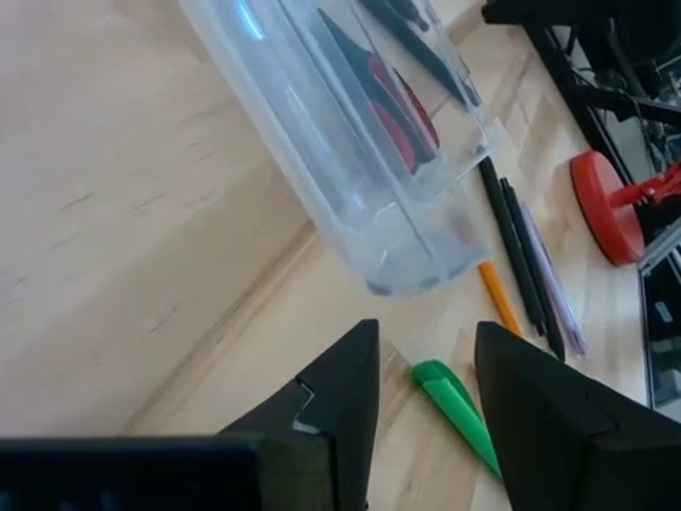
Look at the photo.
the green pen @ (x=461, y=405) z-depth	22 centimetres
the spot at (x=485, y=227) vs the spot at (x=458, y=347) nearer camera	the spot at (x=458, y=347)
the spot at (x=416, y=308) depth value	23 centimetres
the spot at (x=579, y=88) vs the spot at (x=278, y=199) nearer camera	the spot at (x=278, y=199)
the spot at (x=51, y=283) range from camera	13 centimetres
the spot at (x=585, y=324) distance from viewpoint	39 centimetres
